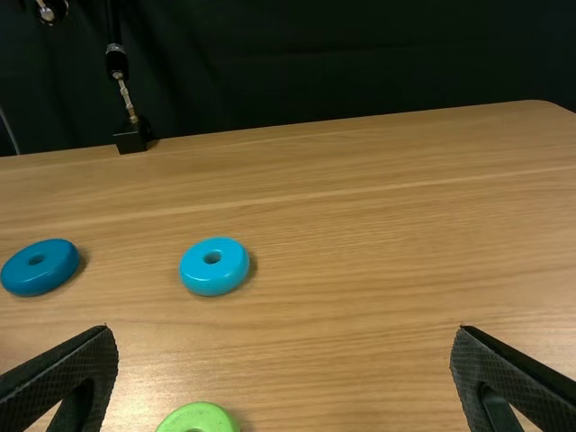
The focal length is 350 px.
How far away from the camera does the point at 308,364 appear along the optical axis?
0.244 m

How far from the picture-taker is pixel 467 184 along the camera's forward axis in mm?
404

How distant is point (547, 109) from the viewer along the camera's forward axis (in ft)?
1.818

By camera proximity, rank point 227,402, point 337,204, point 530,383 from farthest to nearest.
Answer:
1. point 337,204
2. point 227,402
3. point 530,383

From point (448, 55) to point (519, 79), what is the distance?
152mm

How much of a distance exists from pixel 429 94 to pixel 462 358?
68.6 cm

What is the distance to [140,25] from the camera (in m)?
0.608

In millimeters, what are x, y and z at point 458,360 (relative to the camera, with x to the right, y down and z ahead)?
(46, 38, 91)

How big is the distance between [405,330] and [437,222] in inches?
5.56

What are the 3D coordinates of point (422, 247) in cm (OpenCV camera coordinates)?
(13.2, 2.8, 32.8)

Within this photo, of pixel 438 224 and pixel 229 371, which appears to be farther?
pixel 438 224

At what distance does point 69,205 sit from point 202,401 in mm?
360

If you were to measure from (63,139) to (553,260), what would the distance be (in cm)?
80.4

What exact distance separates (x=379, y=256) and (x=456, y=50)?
0.508 metres

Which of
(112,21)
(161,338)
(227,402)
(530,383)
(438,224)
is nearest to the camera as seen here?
(530,383)

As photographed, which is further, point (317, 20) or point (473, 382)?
point (317, 20)

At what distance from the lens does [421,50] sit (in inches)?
24.70

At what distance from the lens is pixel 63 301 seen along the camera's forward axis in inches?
12.42

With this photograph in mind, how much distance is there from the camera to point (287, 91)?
67.0cm

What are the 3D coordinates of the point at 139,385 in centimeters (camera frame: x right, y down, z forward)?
(-10.0, 11.8, 24.3)

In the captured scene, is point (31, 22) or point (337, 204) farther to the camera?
point (31, 22)

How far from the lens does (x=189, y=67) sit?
647 mm

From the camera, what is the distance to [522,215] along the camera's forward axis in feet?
1.145
